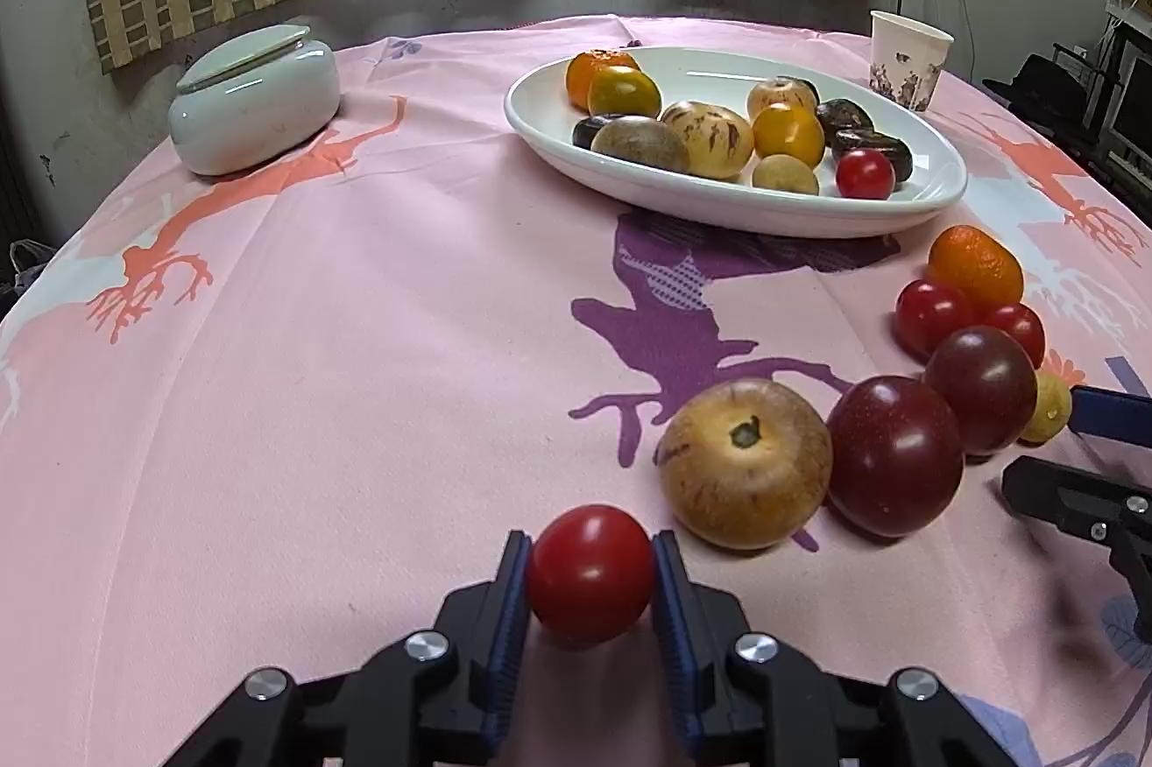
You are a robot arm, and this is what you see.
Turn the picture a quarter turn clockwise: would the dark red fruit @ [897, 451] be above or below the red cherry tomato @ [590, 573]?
below
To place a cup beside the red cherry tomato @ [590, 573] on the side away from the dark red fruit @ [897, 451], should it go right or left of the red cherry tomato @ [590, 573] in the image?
left
